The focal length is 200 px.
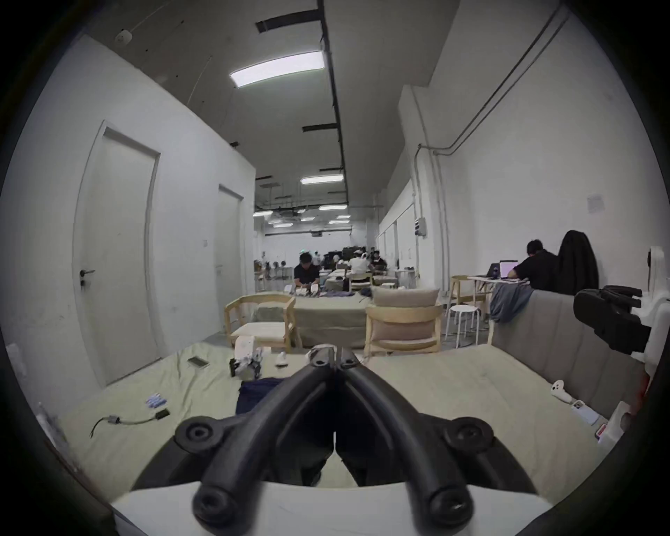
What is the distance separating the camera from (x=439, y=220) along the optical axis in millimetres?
3504

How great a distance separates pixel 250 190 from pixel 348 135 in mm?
4091

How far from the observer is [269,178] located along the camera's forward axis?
8520 millimetres

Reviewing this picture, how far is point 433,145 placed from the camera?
3.42m

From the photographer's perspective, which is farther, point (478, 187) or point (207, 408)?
point (478, 187)

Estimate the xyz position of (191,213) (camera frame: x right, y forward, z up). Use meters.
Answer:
(-1.835, 2.043, 0.705)

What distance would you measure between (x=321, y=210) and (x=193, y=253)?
6179 mm

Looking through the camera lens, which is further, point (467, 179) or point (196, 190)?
point (467, 179)

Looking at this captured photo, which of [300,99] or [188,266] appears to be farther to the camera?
[300,99]

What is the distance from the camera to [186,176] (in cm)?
186.4

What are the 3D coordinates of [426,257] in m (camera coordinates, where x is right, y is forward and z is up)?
(1.943, 3.928, 0.231)

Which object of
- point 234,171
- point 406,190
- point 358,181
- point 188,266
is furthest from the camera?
point 358,181

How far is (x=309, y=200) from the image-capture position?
855.0 cm

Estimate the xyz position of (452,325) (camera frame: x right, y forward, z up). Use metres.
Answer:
(1.762, 2.582, -0.861)

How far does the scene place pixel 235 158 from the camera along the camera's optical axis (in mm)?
2950

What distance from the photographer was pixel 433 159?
3442 millimetres

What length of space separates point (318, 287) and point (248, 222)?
1990mm

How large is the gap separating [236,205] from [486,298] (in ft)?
15.26

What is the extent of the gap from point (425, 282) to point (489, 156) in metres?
2.81

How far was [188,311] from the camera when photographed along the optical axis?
6.494 feet

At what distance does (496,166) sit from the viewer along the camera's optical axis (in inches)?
80.50

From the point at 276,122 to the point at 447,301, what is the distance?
21.526 ft

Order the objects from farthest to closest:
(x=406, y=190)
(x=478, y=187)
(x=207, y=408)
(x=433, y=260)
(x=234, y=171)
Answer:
(x=406, y=190) > (x=433, y=260) > (x=234, y=171) > (x=478, y=187) > (x=207, y=408)
